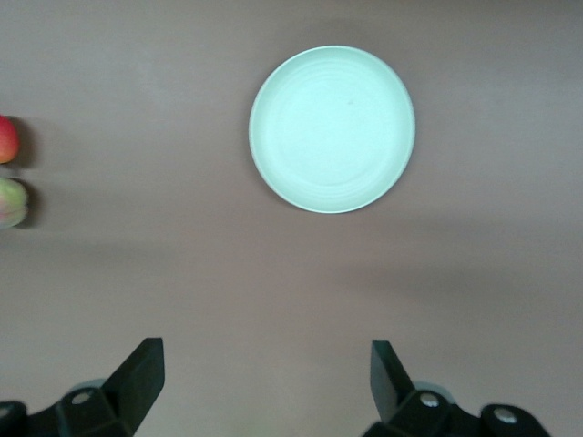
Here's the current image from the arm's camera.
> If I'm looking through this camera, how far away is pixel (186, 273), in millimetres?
Pixel (186, 273) sits about 563 millimetres away.
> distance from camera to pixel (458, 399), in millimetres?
Close to 585 millimetres.
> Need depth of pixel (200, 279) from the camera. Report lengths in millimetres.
It's about 564 millimetres away.
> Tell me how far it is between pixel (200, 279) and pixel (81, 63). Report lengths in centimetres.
About 36.1 centimetres, straight-line.
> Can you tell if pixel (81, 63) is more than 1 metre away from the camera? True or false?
False
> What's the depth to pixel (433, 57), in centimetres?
It's roughly 47.9 centimetres from the lens.
